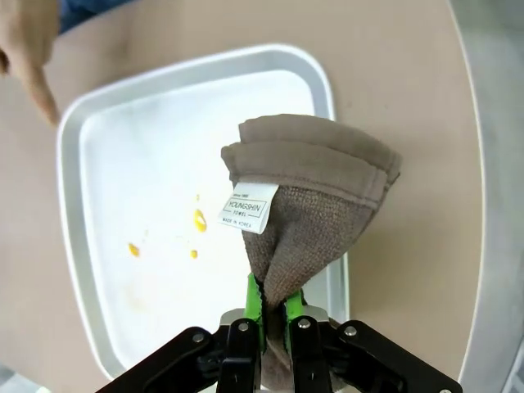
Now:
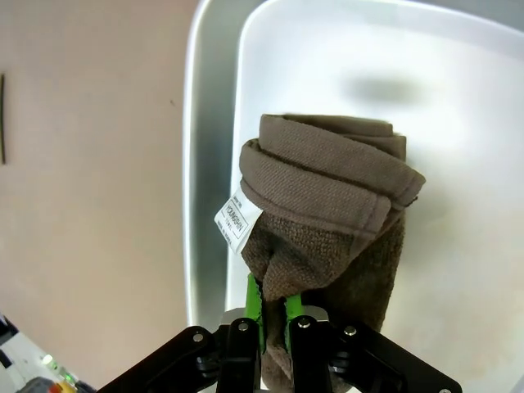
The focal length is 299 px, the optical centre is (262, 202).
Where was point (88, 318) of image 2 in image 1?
[43, 322]
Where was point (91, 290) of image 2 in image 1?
[42, 296]
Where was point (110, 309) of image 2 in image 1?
[52, 306]
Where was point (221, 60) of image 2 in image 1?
[73, 153]
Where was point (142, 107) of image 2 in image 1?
[52, 181]
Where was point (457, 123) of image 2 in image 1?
[164, 150]
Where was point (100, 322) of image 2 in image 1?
[49, 321]
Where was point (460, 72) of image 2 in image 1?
[161, 125]
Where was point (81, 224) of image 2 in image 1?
[33, 252]
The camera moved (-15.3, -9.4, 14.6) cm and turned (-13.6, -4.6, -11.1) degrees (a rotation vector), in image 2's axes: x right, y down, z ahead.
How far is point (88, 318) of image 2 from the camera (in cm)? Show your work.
Match in image 1: (43, 322)
Lens distortion: too large to triangulate
Depth ≈ 26.6 cm
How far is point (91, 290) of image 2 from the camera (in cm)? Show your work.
Match in image 1: (42, 296)
Lens distortion: too large to triangulate
Depth ≈ 24.7 cm
